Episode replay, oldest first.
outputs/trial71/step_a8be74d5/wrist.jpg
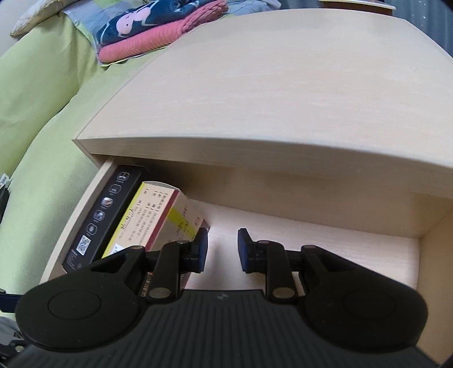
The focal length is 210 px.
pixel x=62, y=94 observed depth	0.671 m
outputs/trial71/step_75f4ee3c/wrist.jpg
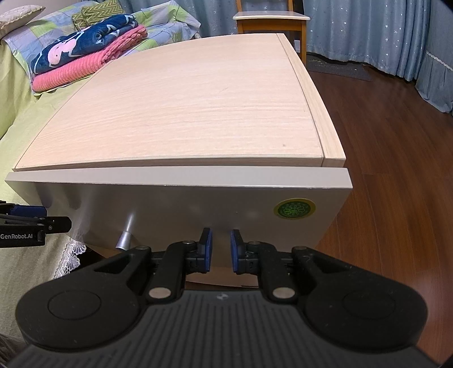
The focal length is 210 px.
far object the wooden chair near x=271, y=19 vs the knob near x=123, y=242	the wooden chair
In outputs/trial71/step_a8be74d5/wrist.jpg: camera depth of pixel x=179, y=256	0.084 m
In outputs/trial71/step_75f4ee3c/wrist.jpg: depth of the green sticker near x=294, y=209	0.109 m
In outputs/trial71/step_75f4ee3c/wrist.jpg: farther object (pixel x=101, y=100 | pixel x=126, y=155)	pixel x=101, y=100
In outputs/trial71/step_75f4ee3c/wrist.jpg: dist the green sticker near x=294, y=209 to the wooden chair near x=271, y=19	1.015 m
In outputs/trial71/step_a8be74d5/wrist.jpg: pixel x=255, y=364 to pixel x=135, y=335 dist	0.028 m
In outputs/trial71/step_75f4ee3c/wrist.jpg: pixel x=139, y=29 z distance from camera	0.670 m
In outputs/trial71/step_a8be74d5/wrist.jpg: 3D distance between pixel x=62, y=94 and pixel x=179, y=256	1.010 m
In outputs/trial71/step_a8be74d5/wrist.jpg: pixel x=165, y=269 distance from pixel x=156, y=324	0.029 m
